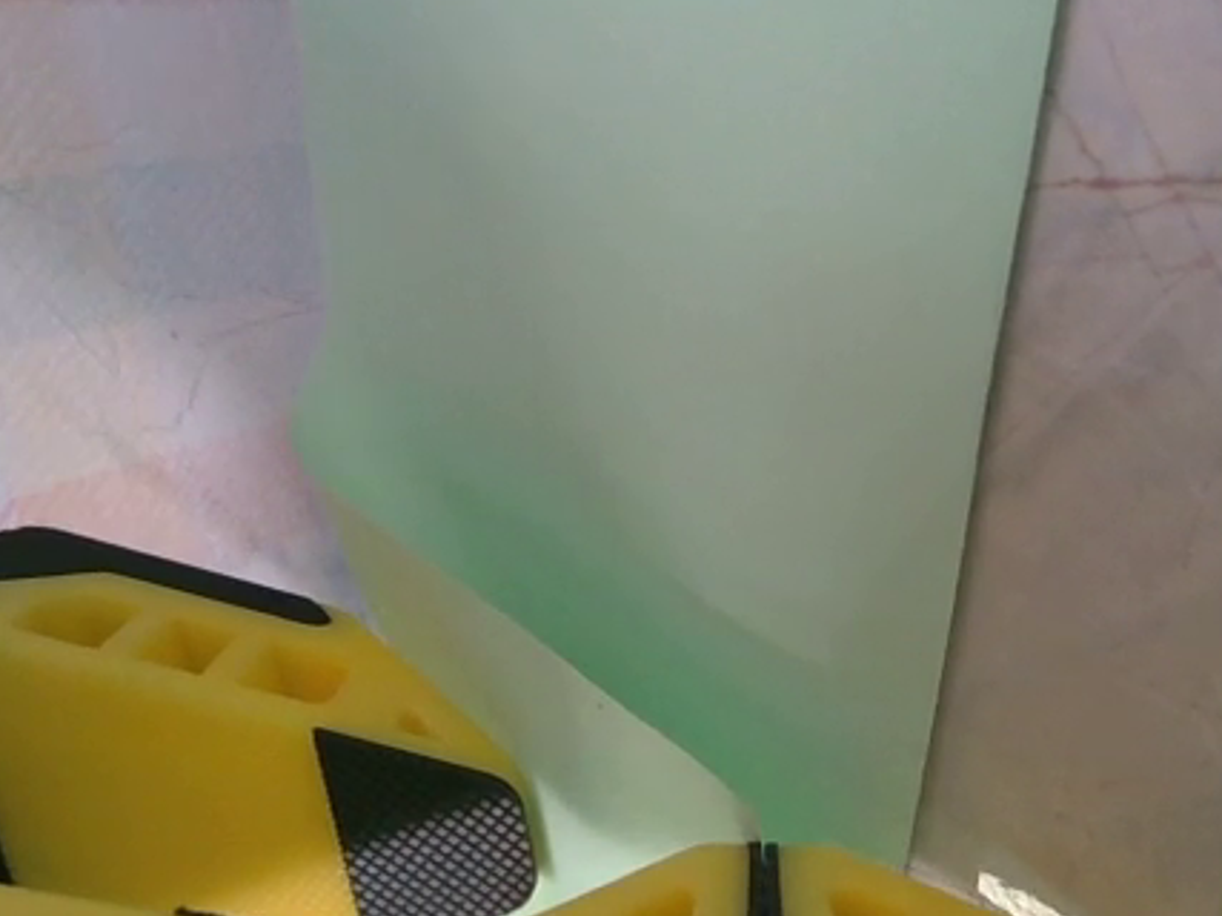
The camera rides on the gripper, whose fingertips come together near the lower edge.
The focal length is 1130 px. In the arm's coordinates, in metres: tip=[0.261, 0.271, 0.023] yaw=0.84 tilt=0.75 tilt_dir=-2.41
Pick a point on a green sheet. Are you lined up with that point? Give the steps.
Green sheet: at (676, 67)
Where the gripper would land if lowered straight down: (866, 823)
Gap right in the image ≈ -0.019 m
Gap up in the image ≈ 0.065 m
Image right, in the arm's axes = (cos(yaw), sin(yaw)) = (cos(0.84), sin(0.84)) = (0.667, 0.745)
Image up, in the arm's axes = (-sin(yaw), cos(yaw)) = (-0.745, 0.667)
Move = gap right × image right + gap up × image up = -0.019 × (0.667, 0.745) + 0.065 × (-0.745, 0.667) = (-0.061, 0.029) m
Target = tip + move = (0.261, 0.271) + (-0.061, 0.029) = (0.200, 0.300) m
Distance to move = √((-0.061)² + 0.029²) = 0.068 m
Lined up (within 0.02 m)? 0.068 ≥ 0.02, so no
